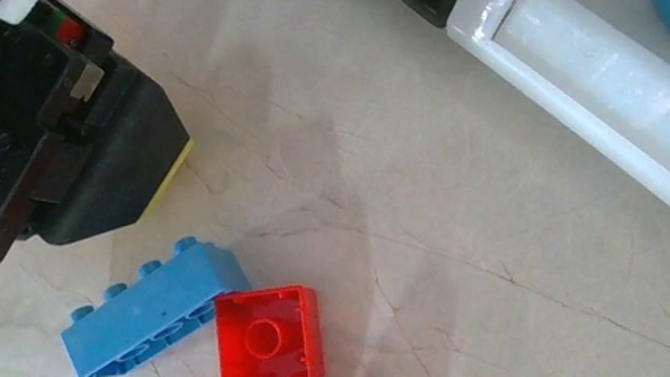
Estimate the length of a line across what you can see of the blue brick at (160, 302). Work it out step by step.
Actual size ≈ 6.8 cm
Endpoints: (73, 359), (234, 256)
Apparent size = √((234 - 73)² + (359 - 256)²) = 191 px
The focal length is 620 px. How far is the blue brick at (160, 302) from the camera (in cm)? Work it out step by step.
Distance from the camera = focal length × actual size / apparent size = 620 × 6.8 / 191 = 22.1 cm
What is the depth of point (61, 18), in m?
0.160
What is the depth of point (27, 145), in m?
0.153
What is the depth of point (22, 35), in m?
0.155
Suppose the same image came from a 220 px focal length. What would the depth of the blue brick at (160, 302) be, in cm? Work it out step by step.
Distance from the camera = focal length × actual size / apparent size = 220 × 6.8 / 191 = 7.8 cm
